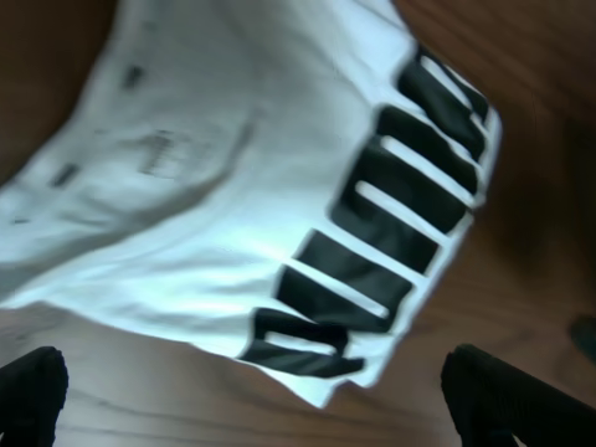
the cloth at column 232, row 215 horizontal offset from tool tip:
Left by 11mm
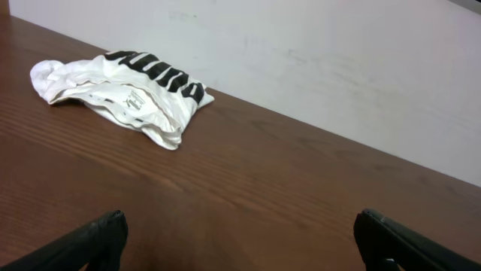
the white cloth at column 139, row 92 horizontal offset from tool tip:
Left by 178mm
